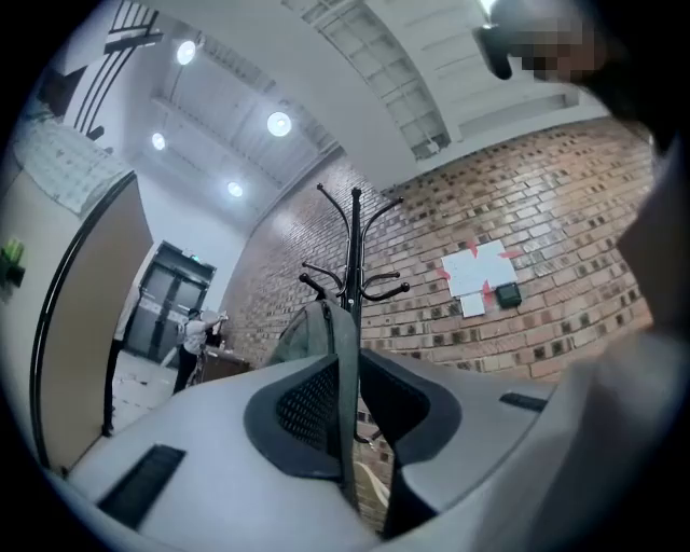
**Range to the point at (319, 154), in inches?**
approximately 115.9 inches

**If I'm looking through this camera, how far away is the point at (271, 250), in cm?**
approximately 236.7 centimetres

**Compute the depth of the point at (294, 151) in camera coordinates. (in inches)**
approximately 116.8 inches

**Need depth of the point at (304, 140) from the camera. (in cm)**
approximately 276.6 centimetres

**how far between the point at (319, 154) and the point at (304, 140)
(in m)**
approximately 0.445 metres

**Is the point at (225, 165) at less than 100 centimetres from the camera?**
no

